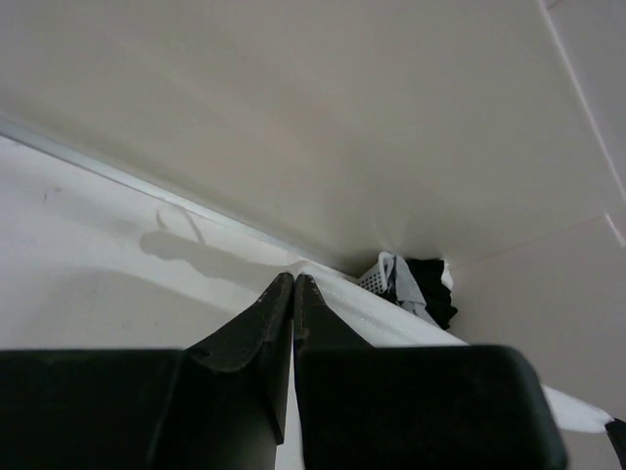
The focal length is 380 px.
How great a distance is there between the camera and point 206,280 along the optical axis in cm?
61.7

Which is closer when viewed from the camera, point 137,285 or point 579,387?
point 137,285

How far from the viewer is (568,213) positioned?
2.474 feet

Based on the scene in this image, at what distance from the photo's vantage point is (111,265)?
1.686 feet

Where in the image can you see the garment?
(377, 315)

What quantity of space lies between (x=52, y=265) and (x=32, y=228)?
0.169 feet

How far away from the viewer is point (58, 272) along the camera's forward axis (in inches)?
18.22

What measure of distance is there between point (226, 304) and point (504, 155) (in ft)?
1.649

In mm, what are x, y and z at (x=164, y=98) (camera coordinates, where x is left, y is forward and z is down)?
(176, 472, -177)

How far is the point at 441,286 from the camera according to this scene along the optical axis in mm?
920

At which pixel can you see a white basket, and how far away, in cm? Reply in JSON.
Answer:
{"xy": [371, 281], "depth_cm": 85.6}

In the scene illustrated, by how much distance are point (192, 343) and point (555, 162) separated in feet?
2.094

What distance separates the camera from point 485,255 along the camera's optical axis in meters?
0.902

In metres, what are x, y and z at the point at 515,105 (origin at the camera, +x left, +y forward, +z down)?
(-0.282, 0.506, -0.181)

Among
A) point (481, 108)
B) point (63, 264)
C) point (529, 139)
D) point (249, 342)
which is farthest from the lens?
point (529, 139)

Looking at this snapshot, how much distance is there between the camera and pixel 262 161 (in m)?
0.582

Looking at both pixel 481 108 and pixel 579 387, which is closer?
pixel 481 108

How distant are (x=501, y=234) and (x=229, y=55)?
2.197 ft

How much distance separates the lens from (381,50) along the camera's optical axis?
0.427 meters
